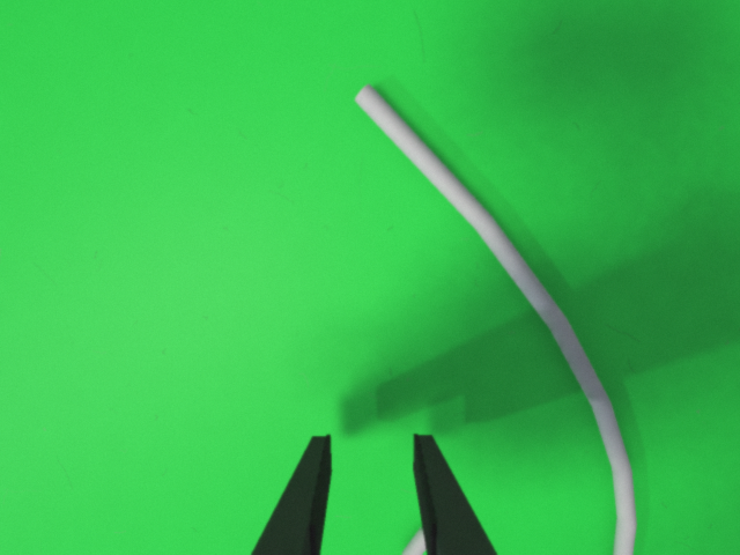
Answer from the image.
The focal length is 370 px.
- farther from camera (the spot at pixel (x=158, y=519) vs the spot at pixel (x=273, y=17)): the spot at pixel (x=158, y=519)
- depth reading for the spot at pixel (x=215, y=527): 13.9 cm
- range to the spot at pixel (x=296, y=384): 12.5 cm
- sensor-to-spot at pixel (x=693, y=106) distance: 10.3 cm
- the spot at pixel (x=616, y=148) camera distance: 10.6 cm
